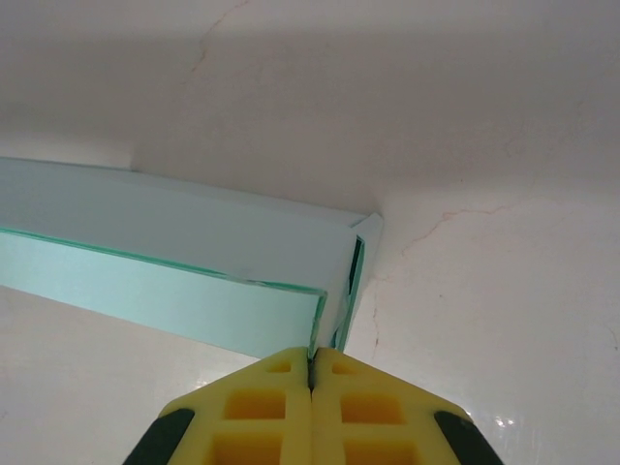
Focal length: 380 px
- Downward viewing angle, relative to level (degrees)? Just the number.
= 78
